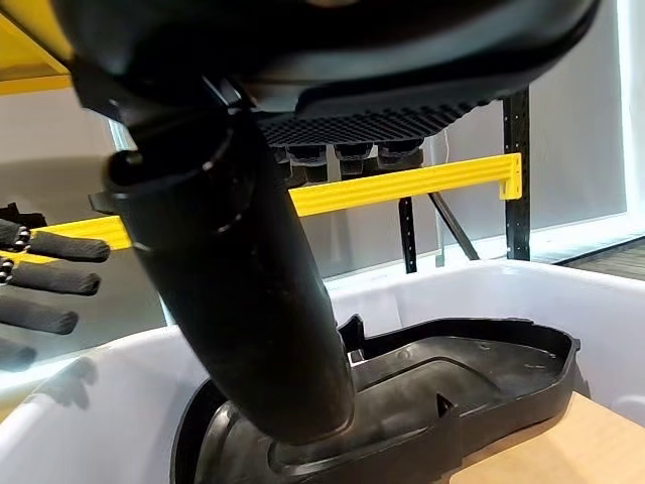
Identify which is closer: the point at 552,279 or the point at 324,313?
the point at 324,313

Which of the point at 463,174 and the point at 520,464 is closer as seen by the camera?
the point at 520,464

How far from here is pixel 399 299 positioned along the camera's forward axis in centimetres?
32.8

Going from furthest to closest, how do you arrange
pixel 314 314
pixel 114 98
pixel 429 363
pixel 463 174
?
pixel 463 174
pixel 429 363
pixel 314 314
pixel 114 98

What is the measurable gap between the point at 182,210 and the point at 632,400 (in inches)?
12.87

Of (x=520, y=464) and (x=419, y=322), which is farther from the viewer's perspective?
(x=419, y=322)

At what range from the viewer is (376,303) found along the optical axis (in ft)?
1.06

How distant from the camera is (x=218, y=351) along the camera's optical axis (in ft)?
0.23

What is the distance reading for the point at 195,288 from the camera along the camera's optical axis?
0.06 m

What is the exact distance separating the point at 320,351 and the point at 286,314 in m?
0.02

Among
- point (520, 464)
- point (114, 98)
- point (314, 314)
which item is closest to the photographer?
point (114, 98)

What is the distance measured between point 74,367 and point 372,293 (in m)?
0.27

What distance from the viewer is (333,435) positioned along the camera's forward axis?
0.09 m

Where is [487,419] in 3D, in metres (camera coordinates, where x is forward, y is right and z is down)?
(0.190, 0.103, 0.105)

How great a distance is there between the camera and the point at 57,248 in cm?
20.8

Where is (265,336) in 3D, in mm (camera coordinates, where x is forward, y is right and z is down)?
(69, -13, 19)

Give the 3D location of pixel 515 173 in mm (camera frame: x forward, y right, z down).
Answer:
(763, 485, -196)

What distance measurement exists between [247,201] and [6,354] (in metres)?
0.21

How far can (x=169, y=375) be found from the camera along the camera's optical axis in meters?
0.28

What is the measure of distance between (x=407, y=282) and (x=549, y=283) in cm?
12.8

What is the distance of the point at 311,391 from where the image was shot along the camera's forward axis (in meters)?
0.08

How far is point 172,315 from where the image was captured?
2.64 inches

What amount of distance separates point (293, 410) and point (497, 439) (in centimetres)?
18.5
